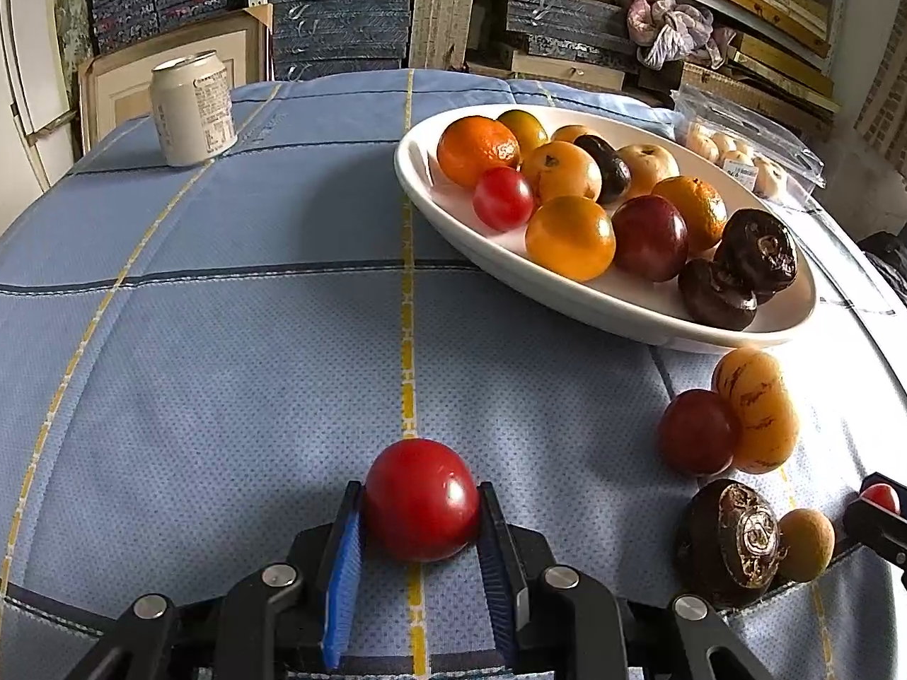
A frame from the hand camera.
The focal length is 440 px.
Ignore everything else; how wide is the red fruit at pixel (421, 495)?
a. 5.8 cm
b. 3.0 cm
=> b
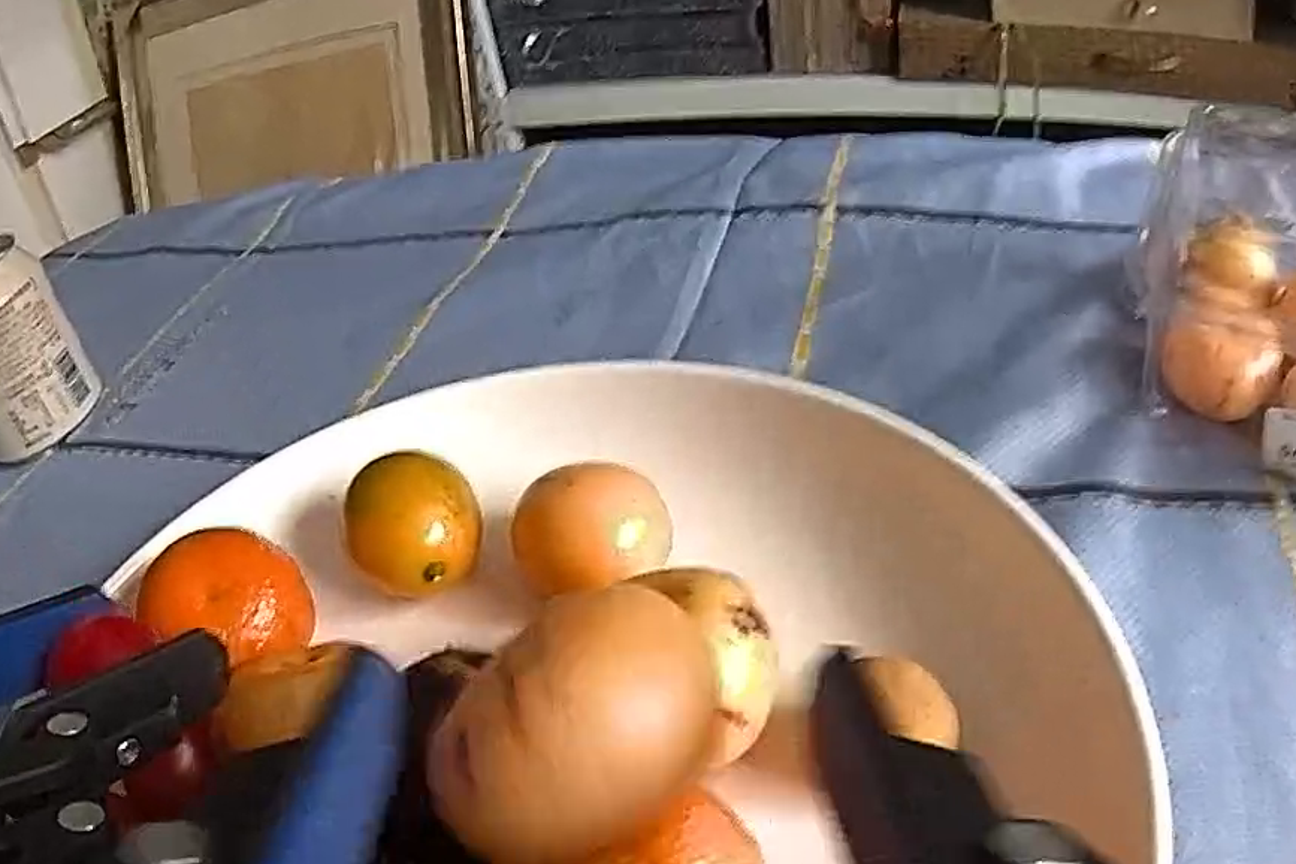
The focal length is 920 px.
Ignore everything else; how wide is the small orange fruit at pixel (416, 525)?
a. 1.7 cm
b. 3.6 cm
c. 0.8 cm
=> b
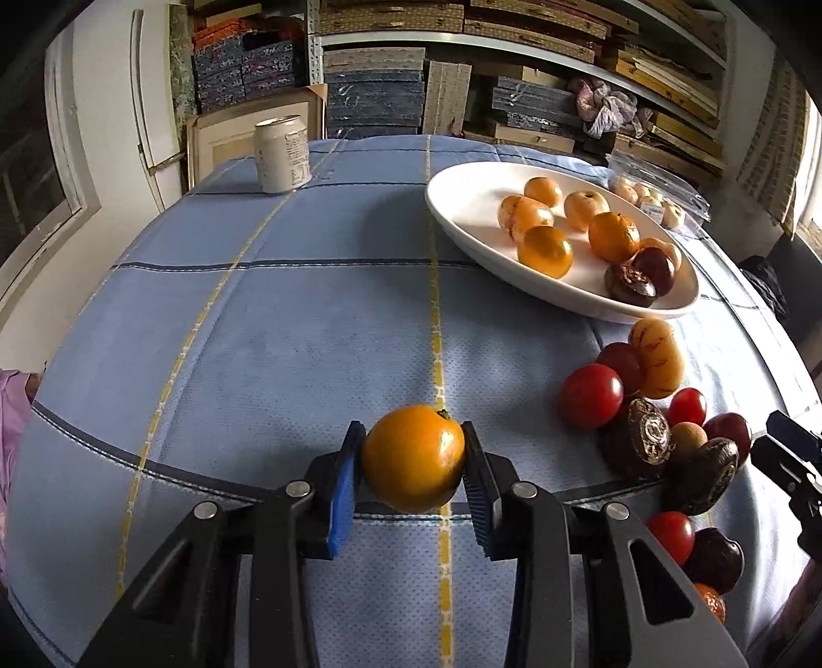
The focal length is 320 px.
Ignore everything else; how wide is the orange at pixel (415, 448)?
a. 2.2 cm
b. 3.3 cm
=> b
